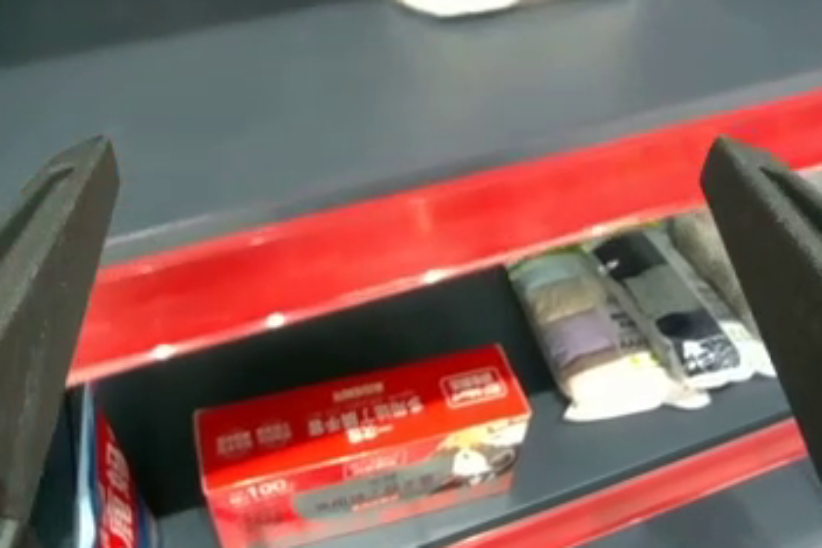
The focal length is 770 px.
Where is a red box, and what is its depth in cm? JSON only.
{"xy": [336, 457], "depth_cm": 53.6}
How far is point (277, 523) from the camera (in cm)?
57.1
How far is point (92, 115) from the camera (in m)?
0.339
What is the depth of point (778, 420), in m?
0.687
